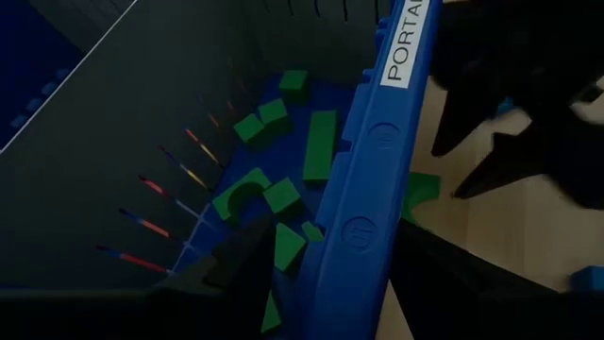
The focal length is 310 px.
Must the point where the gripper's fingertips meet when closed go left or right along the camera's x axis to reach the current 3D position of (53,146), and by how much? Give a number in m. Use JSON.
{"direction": "left", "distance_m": 0.157}

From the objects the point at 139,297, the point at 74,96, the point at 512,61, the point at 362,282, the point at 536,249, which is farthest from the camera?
the point at 536,249

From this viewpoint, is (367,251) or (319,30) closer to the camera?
(367,251)

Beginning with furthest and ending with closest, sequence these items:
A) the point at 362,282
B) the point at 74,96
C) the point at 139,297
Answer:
the point at 74,96 → the point at 362,282 → the point at 139,297

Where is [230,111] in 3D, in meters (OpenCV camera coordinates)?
(-0.077, -0.064, 0.320)

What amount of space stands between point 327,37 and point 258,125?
0.348 ft

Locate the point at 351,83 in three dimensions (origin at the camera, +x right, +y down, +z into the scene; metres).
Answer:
(0.050, -0.094, 0.321)

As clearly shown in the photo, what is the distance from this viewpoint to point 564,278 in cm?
23.6

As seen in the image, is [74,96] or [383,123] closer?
[383,123]

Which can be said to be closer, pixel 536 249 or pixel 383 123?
pixel 383 123

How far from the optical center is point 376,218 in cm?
7.9

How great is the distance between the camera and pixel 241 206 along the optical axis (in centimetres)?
29.0

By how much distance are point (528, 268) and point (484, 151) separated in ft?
0.38

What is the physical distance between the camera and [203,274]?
6.2 cm

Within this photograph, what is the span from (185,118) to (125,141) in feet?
0.20

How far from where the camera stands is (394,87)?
9.7 cm

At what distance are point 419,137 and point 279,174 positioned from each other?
15.8cm

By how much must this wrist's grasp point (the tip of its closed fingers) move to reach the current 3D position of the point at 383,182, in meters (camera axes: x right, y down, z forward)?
(0.011, -0.016, -0.027)

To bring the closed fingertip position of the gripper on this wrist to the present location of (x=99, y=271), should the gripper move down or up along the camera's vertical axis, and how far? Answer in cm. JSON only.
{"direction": "down", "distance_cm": 5.3}

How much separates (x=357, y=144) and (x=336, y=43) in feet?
0.74

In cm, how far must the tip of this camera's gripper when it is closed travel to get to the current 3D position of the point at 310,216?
16.6

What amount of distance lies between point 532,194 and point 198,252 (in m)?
0.32

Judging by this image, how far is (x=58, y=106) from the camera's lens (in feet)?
0.57

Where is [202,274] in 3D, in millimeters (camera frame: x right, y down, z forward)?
(-21, 21, 62)

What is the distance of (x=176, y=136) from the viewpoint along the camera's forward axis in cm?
26.1

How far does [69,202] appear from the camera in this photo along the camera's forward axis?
19.3cm

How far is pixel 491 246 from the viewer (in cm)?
26.2
